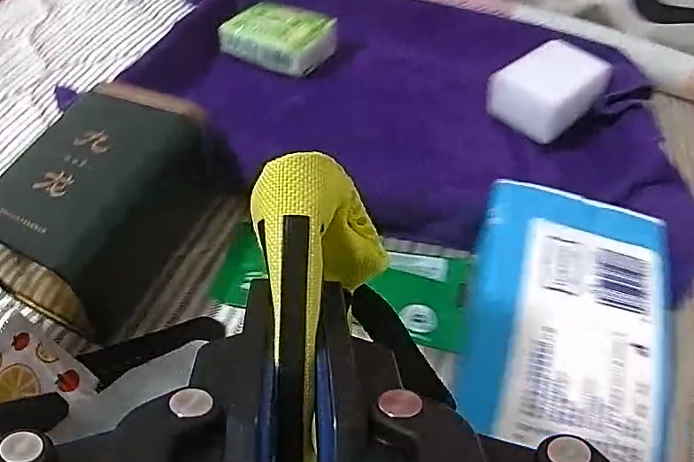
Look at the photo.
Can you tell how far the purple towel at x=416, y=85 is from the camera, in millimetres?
385 millimetres
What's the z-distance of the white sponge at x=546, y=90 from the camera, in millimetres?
314 millimetres
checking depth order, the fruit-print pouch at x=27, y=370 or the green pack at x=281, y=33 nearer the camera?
the fruit-print pouch
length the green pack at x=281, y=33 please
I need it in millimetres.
88 millimetres
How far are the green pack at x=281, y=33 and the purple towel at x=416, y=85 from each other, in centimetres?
10.5 centimetres
